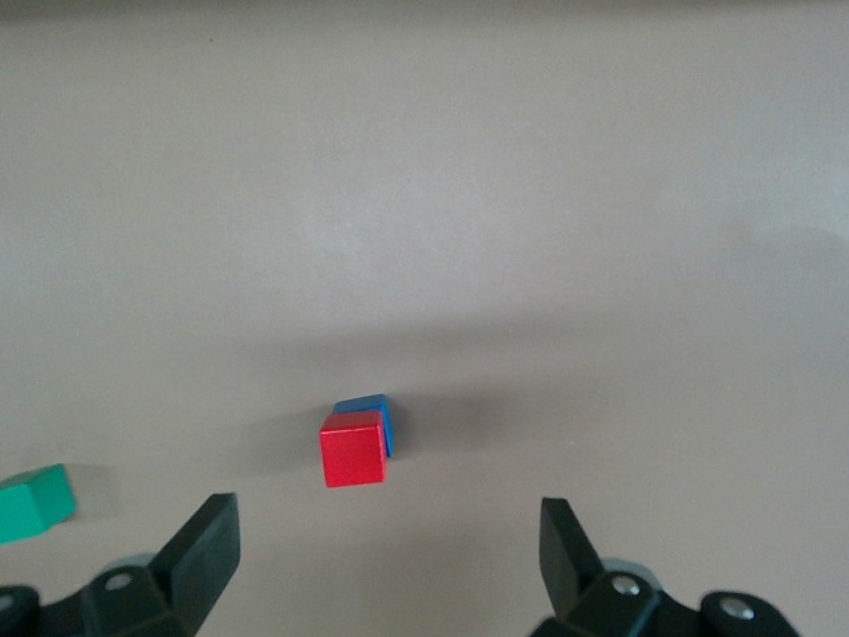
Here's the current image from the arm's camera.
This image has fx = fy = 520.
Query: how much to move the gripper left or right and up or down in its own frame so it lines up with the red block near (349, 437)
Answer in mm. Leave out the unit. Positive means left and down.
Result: 50, 62
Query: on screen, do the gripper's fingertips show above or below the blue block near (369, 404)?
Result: below
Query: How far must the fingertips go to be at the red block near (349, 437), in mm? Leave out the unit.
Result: 257
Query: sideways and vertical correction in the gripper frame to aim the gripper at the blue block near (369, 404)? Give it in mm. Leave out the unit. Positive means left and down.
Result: 41, 55
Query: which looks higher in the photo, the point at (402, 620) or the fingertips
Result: the fingertips
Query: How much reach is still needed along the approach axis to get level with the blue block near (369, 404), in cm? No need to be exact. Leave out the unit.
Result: 32
